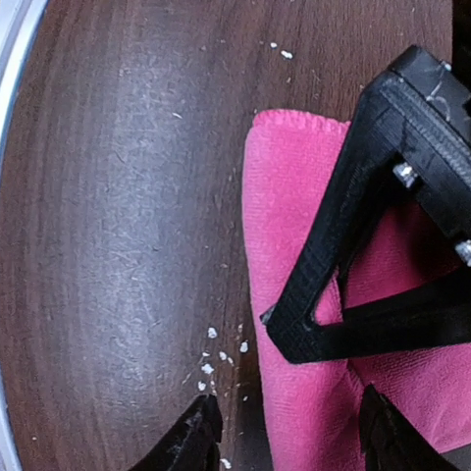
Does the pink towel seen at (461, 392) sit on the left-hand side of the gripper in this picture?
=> no
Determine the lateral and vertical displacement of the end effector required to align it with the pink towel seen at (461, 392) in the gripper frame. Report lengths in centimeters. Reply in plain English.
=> To line the gripper up with the pink towel seen at (461, 392) in its own frame, it should move 7.3 cm right and 2.3 cm down.
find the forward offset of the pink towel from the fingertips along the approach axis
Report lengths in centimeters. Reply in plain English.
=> The gripper's remaining advance to be level with the pink towel is 1.8 cm.
